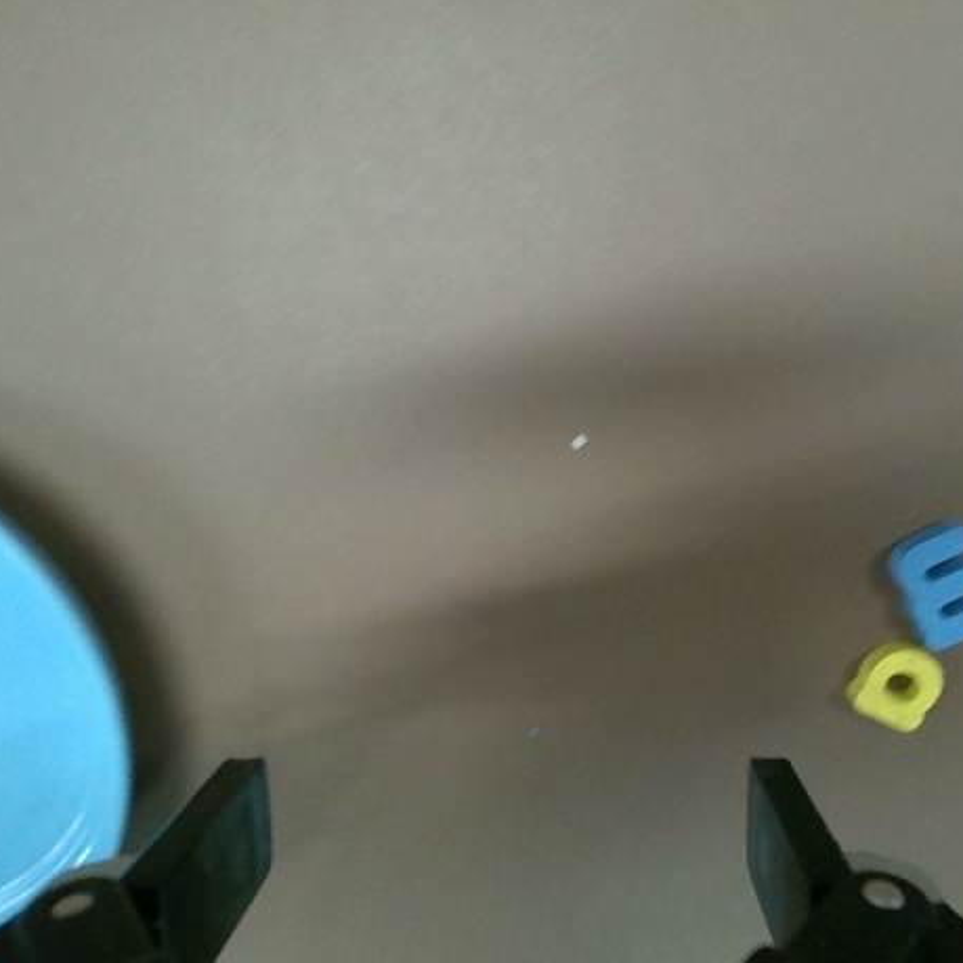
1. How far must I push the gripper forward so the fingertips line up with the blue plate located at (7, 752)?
3.2 inches.
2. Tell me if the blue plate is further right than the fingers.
No.
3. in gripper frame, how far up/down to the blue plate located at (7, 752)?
Down: 1.3 inches.
